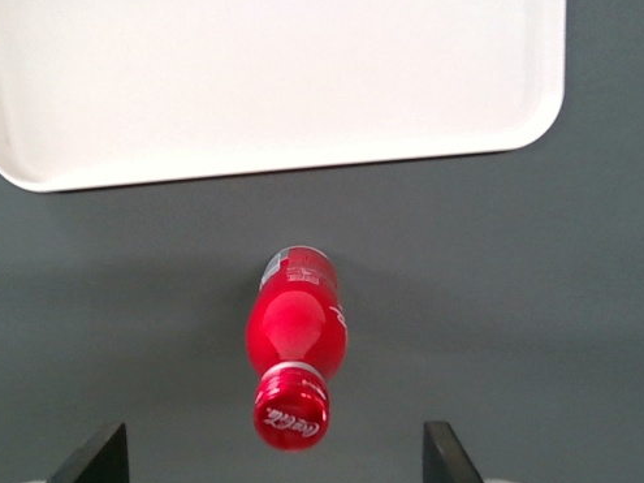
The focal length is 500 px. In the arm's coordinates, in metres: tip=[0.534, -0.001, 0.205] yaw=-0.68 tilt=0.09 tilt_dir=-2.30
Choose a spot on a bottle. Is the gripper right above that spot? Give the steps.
Bottle: at (297, 330)
Going straight down, the gripper lands at: (274, 394)
Offset right in the picture ≈ 0.008 m
Offset up in the picture ≈ 0.006 m
Picture right, in the arm's axes = (cos(yaw), sin(yaw)) = (cos(-0.68), sin(-0.68)) = (0.778, -0.629)
Picture up, in the arm's axes = (-sin(yaw), cos(yaw)) = (0.629, 0.778)
Move = offset right × picture right + offset up × picture up = 0.008 × (0.778, -0.629) + 0.006 × (0.629, 0.778) = (0.010, 0.000) m
Goal = tip + move = (0.534, -0.001) + (0.010, 0.000) = (0.544, -0.001) m
Distance to move = √(0.010² + 0.000²) = 0.010 m
Lined up (within 0.02 m)? 0.010 < 0.02, so yes
